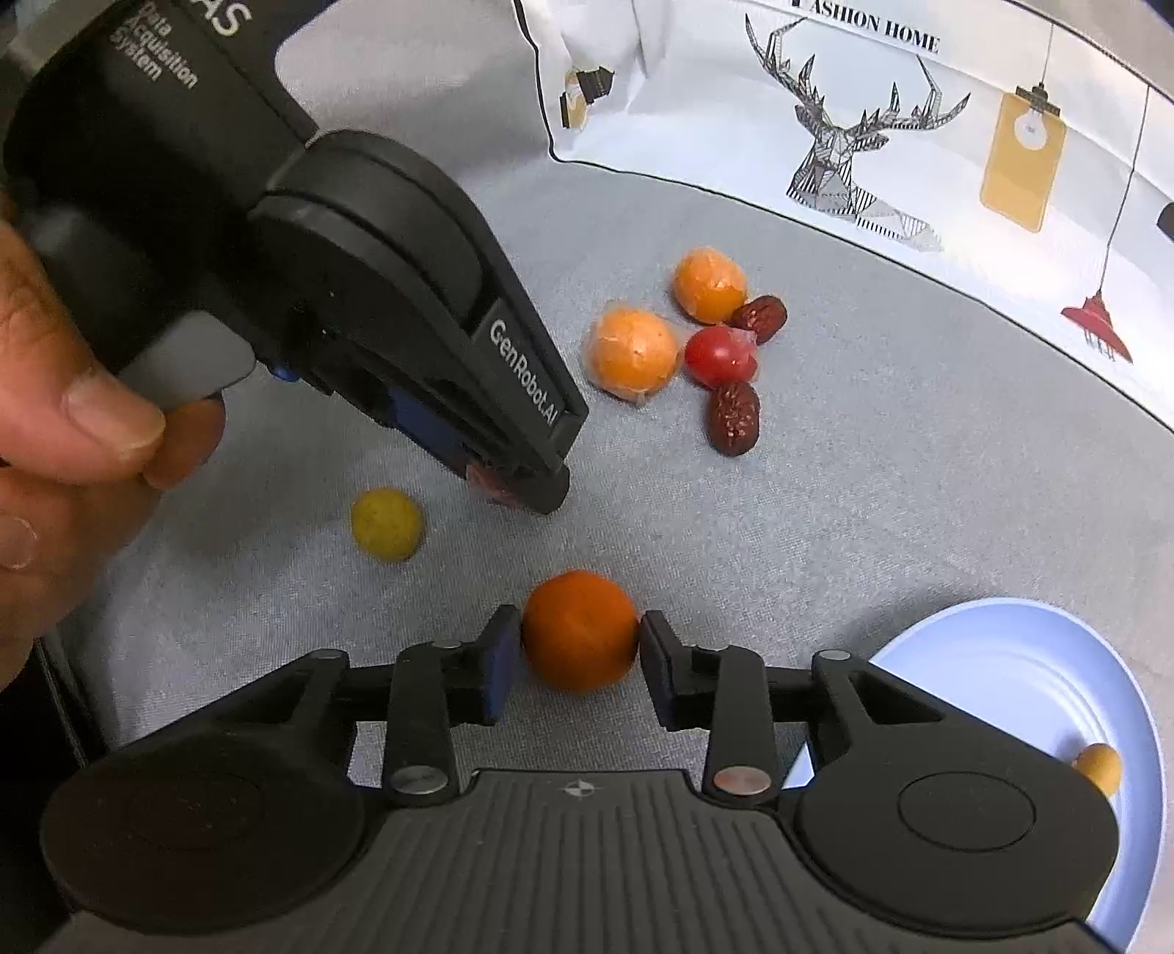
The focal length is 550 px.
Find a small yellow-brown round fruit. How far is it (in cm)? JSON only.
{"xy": [385, 518], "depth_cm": 18.4}
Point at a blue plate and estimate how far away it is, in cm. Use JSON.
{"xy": [1025, 667], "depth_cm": 15.3}
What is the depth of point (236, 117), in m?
0.050
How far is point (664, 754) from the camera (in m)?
0.160
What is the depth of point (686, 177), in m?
0.347
